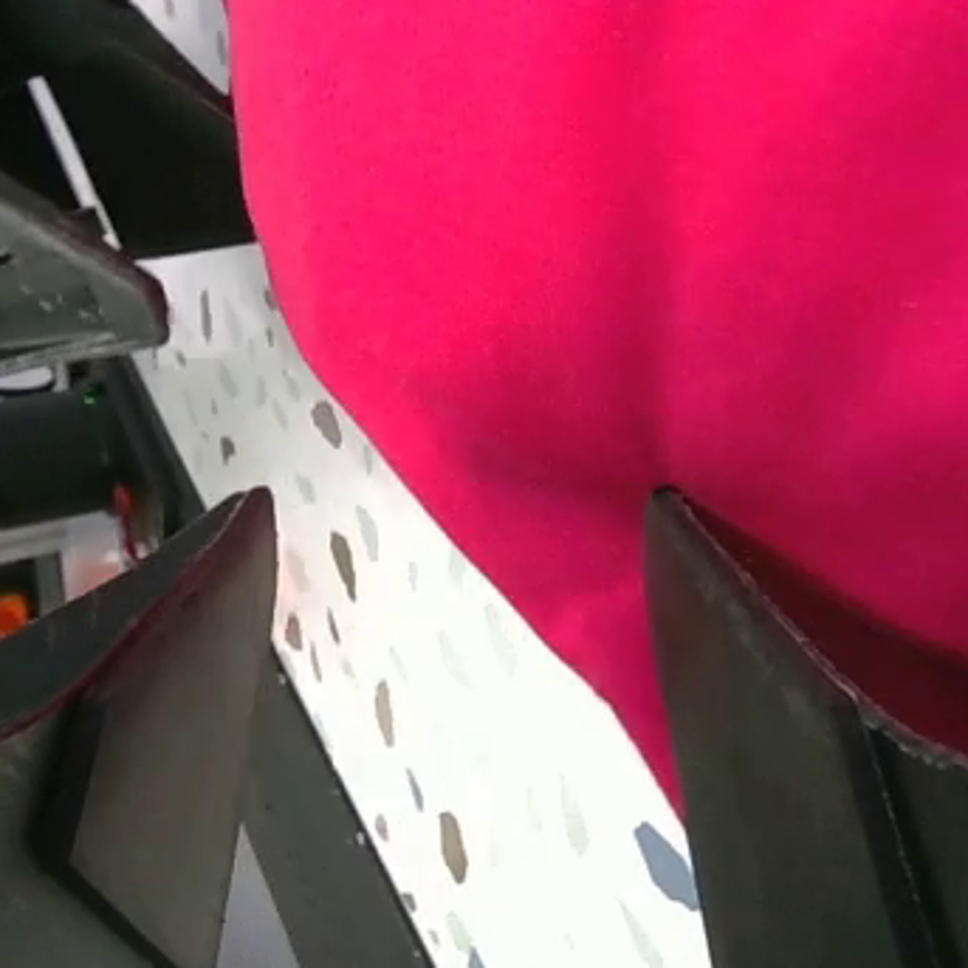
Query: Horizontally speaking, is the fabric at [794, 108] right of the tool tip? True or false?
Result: True
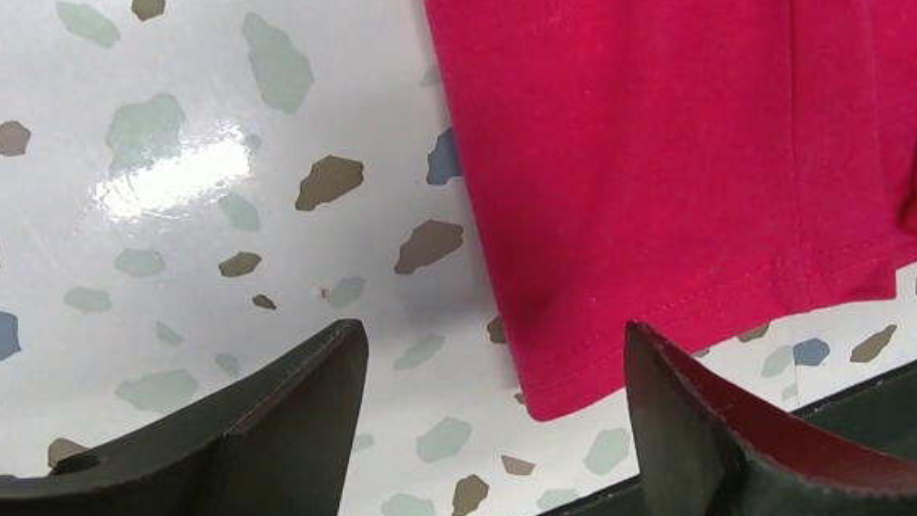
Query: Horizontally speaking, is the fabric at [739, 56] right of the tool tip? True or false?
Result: True
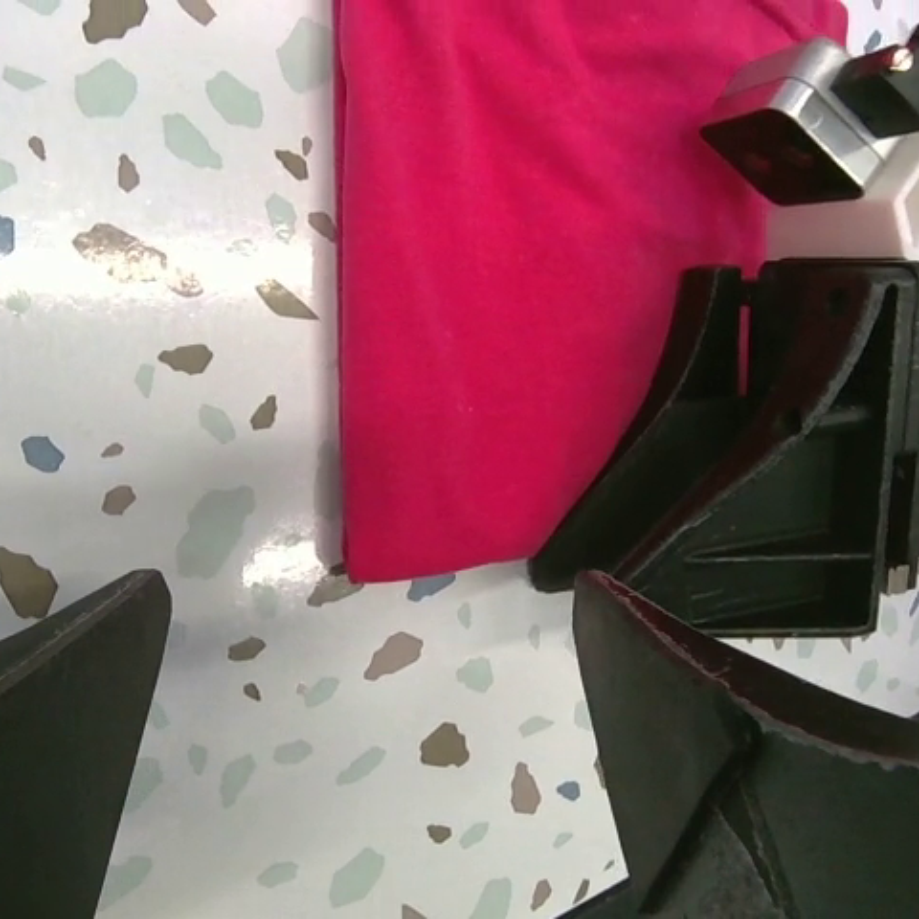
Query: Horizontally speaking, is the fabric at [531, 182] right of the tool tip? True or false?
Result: True
